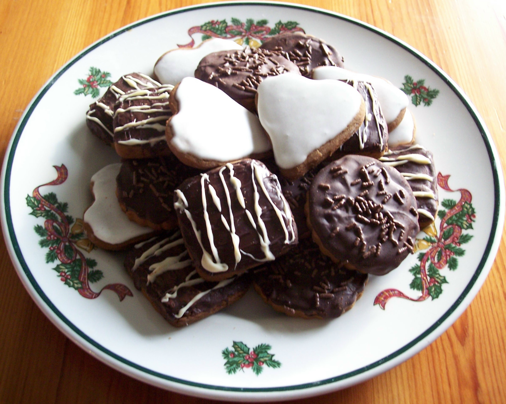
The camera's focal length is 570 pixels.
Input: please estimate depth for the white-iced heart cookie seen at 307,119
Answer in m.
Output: 0.307
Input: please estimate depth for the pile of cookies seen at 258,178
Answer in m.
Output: 0.298
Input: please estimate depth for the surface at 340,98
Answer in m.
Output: 0.311
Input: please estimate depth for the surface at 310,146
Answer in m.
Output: 0.304
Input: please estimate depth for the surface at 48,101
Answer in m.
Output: 0.348
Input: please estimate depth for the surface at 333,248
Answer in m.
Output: 0.300
